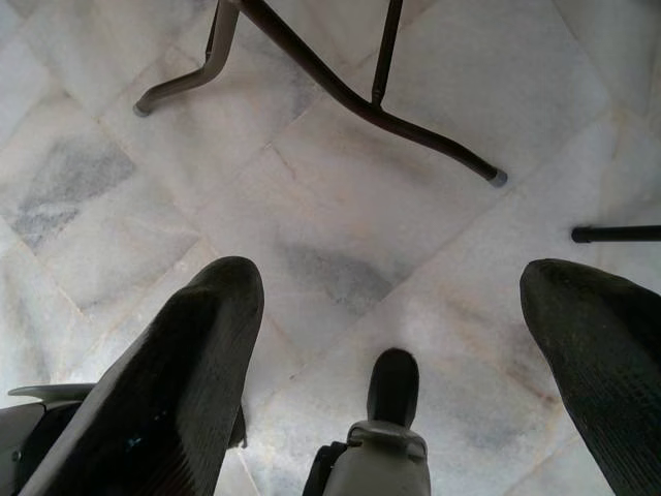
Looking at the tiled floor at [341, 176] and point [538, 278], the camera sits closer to point [538, 278].
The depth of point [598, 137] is 64.9 cm.
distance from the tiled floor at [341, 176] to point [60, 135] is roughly 55.5 cm
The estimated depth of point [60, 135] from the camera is 79.4 cm.
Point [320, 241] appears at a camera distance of 68.2 cm.
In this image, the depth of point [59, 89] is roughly 81.5 cm.
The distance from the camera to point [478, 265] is 64.5 cm.
